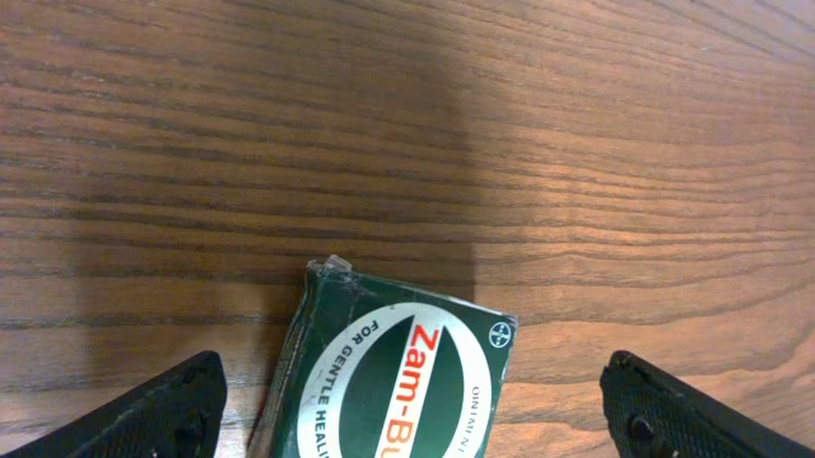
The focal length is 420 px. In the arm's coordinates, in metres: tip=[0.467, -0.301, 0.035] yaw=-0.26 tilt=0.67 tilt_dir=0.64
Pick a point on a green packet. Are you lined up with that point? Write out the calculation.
Green packet: pixel (391, 369)
Going straight down, the gripper lands at: (395, 369)
Gap right in the image ≈ -0.001 m
Gap up in the image ≈ 0.000 m
Image right, in the arm's axes = (cos(yaw), sin(yaw)) = (cos(-0.26), sin(-0.26)) = (0.966, -0.257)
Image up, in the arm's axes = (-sin(yaw), cos(yaw)) = (0.257, 0.966)
Move = gap right · image right + gap up · image up = -0.001 · (0.966, -0.257) + 0.000 · (0.257, 0.966) = (-0.001, 0.000) m
Goal = tip + move = (0.467, -0.301) + (-0.001, 0.000) = (0.466, -0.301) m
Length of the move = √((-0.001)² + 0.000²) = 0.001 m
Lined up (within 0.02 m)? 0.001 < 0.02, so yes
